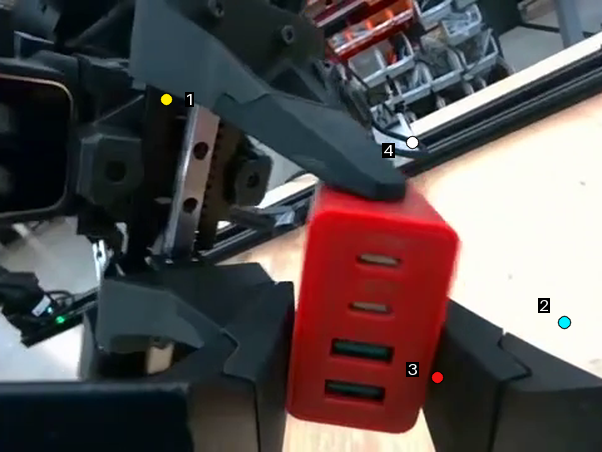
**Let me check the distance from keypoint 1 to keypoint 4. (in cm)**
41

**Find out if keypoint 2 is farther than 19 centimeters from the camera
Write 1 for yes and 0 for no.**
1

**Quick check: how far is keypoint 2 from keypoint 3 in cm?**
21

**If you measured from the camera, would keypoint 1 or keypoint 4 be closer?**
keypoint 1

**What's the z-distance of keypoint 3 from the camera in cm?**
8

